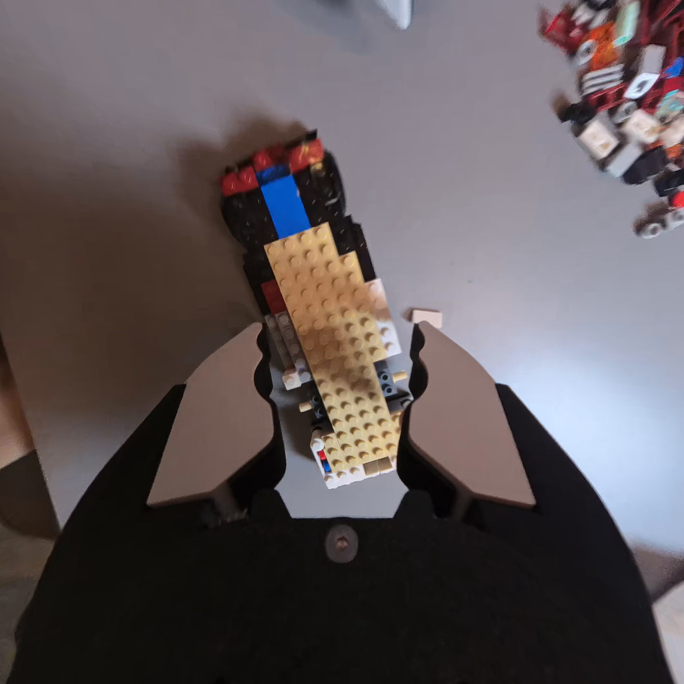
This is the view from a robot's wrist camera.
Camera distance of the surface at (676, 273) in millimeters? It's about 160mm away.
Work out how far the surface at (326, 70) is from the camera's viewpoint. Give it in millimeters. Looks like 136mm.
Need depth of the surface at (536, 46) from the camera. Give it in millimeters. It's roughly 134mm from the lens.
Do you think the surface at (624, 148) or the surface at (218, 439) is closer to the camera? The surface at (218, 439), it seems.
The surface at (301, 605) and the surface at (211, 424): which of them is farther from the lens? It would be the surface at (211, 424).
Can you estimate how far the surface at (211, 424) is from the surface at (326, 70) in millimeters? About 164mm apart.
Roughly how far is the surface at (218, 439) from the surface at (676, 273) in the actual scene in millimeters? That's roughly 243mm.
